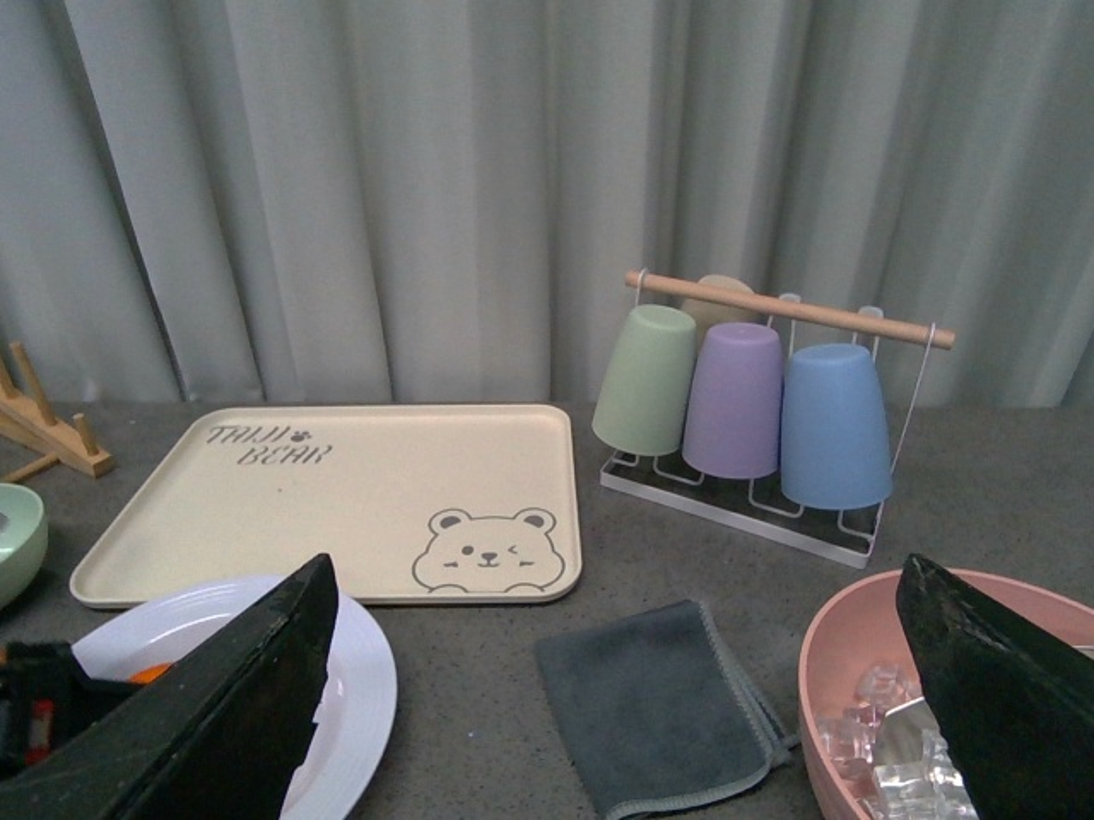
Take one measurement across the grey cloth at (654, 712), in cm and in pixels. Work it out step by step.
True span: about 12.1 cm
Edges: (563, 739), (752, 684)
Span in the image = sqrt((752 - 563)^2 + (739 - 684)^2) = 197 px
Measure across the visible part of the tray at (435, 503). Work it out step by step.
True span: about 38.9 cm
Edges: (124, 507), (575, 503)
Span in the image = sqrt((575 - 124)^2 + (507 - 503)^2) = 451 px
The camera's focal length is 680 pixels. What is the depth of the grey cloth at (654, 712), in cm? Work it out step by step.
Depth = focal length * true span / span in the image = 680 * 12.1 / 197 = 41.8 cm
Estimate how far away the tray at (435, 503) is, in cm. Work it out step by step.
Depth = focal length * true span / span in the image = 680 * 38.9 / 451 = 58.7 cm
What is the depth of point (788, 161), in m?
0.672
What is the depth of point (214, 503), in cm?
60.1
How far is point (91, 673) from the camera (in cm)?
40.4
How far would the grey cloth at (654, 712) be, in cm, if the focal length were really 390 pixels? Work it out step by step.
Depth = focal length * true span / span in the image = 390 * 12.1 / 197 = 24.0 cm
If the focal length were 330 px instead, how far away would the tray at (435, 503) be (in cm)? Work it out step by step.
Depth = focal length * true span / span in the image = 330 * 38.9 / 451 = 28.5 cm
